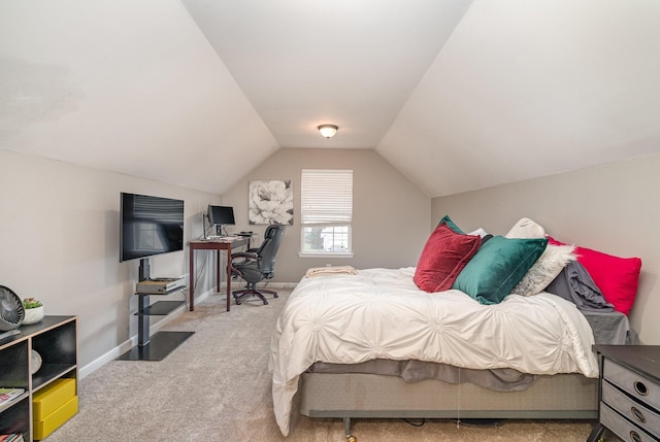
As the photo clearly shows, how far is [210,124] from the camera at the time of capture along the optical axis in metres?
3.19

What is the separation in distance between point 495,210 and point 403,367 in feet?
7.74

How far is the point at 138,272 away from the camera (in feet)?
9.90

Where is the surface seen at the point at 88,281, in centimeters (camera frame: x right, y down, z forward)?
(-178, 45, 247)

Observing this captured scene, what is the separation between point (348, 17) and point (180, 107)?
146cm

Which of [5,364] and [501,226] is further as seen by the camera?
[501,226]

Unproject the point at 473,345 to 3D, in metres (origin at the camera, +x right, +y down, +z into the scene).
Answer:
(0.75, 0.65, 1.74)

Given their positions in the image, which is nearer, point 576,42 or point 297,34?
point 576,42

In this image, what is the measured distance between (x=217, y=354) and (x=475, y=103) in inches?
113

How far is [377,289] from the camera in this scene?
86.2 inches

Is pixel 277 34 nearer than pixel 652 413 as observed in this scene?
No

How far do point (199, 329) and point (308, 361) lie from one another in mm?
2187

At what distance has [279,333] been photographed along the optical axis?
196cm

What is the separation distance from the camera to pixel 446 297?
195cm

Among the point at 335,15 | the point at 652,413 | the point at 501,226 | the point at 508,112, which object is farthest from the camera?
the point at 501,226

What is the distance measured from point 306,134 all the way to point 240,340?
2737 millimetres

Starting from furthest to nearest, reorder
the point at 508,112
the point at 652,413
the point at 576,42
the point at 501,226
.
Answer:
the point at 501,226 → the point at 508,112 → the point at 576,42 → the point at 652,413

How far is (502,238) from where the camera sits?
2.27m

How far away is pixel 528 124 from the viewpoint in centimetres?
229

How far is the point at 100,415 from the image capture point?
197 centimetres

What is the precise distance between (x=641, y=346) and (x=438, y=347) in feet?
3.06

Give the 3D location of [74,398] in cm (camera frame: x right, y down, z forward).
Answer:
(-150, 104, 197)

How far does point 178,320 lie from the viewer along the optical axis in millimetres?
3746
